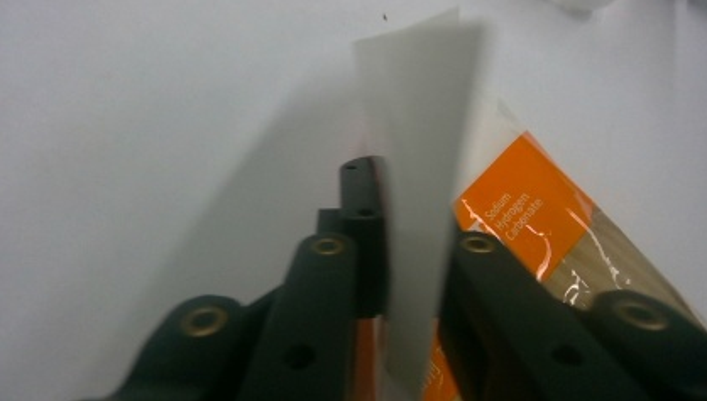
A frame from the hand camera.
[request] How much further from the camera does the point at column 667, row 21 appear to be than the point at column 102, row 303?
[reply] 0.147 m more distance.
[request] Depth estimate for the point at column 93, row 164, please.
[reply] It's roughly 0.114 m from the lens.
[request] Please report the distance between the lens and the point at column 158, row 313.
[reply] About 0.104 m.
